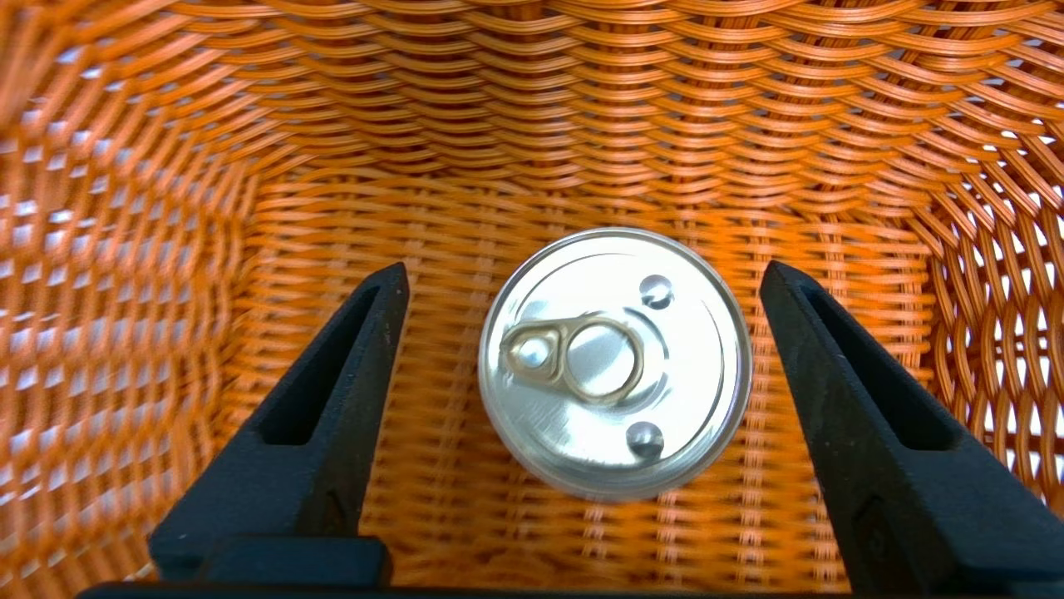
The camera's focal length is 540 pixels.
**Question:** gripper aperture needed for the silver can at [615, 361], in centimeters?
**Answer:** 6.9 cm.

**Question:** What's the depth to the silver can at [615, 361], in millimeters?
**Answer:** 137 mm.

